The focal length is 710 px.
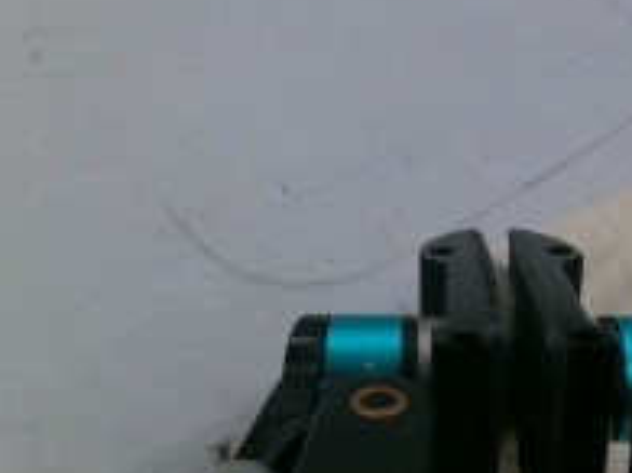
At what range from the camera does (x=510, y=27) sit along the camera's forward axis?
7.72 inches

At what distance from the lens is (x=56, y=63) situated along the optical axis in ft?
0.593

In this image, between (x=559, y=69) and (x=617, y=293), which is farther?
(x=559, y=69)

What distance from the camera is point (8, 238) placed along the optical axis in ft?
0.483

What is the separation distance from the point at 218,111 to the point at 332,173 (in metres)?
0.033

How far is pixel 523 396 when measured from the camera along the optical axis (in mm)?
87

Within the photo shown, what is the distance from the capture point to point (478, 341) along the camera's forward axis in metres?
0.077

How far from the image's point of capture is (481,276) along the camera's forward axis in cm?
9.1

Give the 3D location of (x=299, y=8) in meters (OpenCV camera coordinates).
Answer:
(-0.004, -0.063, 0.198)

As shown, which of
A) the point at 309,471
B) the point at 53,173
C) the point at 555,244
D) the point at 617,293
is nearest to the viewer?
the point at 309,471

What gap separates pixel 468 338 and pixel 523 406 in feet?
0.055

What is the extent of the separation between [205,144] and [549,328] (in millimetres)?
105

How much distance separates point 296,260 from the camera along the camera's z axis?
0.144 meters

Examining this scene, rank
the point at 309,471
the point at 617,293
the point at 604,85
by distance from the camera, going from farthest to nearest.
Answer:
the point at 604,85 → the point at 617,293 → the point at 309,471

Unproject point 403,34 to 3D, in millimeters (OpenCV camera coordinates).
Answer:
(24, -55, 192)

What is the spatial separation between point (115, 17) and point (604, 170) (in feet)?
0.426

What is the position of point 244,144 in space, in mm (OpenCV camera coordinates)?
(-15, -21, 164)

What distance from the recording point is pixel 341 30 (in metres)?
0.192

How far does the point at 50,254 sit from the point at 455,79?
104mm

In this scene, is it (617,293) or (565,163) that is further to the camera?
(565,163)

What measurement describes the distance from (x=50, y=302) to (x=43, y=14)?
0.296 ft

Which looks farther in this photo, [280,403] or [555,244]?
[555,244]

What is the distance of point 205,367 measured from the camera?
129mm
